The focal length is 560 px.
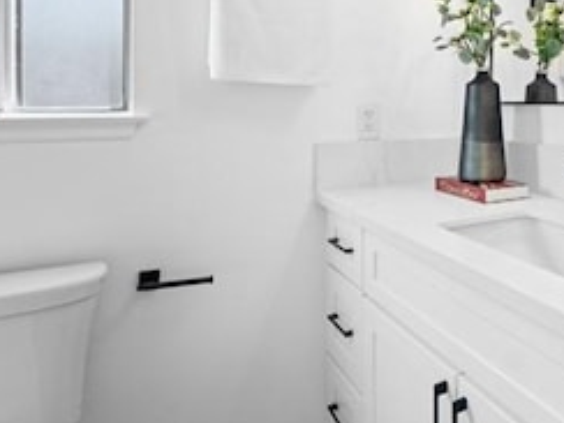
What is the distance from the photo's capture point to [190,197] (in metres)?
1.70

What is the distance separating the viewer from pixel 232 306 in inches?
70.9

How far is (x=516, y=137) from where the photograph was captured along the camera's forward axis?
171 centimetres

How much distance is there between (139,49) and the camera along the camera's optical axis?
1.59m

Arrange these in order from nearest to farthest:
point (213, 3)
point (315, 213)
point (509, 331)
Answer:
1. point (509, 331)
2. point (213, 3)
3. point (315, 213)

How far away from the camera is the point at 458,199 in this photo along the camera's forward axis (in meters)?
1.56

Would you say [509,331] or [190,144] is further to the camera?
[190,144]

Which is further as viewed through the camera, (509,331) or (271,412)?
(271,412)

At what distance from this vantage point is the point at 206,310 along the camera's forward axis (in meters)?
1.79

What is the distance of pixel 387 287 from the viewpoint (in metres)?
1.38

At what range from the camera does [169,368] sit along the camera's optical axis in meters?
1.79

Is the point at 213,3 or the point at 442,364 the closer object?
the point at 442,364

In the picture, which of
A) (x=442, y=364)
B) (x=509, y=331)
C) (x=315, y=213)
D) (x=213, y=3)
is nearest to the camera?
(x=509, y=331)

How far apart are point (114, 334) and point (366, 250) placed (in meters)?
0.69

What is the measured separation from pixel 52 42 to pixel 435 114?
3.73 feet

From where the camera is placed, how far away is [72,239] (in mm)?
1641

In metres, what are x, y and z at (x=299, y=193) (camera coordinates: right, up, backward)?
(0.07, 0.07, -1.79)

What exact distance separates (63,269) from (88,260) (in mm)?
70

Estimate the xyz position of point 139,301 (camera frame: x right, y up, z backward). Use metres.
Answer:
(-0.33, -0.21, -1.73)

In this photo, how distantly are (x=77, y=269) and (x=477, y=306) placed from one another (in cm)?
100

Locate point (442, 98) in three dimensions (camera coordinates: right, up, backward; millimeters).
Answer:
(562, 394, -1865)

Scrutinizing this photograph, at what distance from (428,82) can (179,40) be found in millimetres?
802

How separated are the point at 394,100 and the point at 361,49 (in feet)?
0.67
